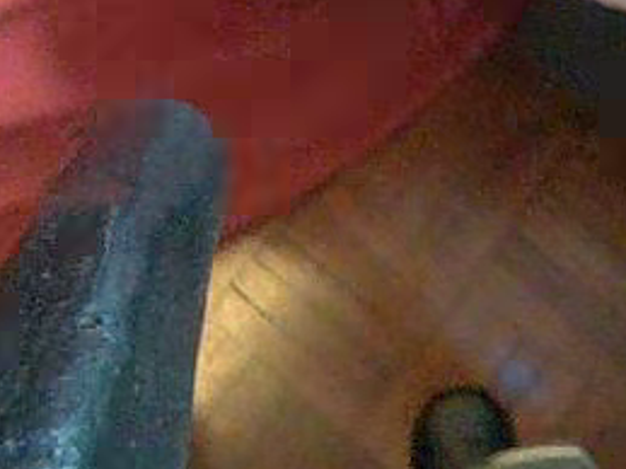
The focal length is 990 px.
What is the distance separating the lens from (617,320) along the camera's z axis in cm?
64.7

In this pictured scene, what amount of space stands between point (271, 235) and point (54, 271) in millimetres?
597

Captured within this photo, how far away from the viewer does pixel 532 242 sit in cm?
65.4

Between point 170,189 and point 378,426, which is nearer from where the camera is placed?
point 170,189

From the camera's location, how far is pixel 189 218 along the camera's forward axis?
0.086m

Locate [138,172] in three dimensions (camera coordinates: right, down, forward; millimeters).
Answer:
(-15, -5, 83)

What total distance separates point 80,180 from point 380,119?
528mm

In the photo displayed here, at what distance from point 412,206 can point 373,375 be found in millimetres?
115

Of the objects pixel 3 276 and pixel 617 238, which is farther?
pixel 617 238

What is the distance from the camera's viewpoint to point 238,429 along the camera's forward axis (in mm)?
666

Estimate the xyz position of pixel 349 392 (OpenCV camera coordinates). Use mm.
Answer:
(24, 103, 662)

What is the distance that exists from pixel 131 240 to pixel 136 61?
31.4 cm

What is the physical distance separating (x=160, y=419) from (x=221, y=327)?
59.9 centimetres

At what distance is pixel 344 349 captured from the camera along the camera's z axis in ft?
2.171

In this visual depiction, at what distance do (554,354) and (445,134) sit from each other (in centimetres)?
16.3

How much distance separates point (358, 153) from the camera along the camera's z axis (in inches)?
24.39

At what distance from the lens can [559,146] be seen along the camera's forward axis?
65.2 centimetres

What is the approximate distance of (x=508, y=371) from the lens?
2.144ft

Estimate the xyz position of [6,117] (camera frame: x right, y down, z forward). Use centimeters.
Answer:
(-10.7, -4.1, 34.3)

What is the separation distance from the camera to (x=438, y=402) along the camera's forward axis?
65.3cm
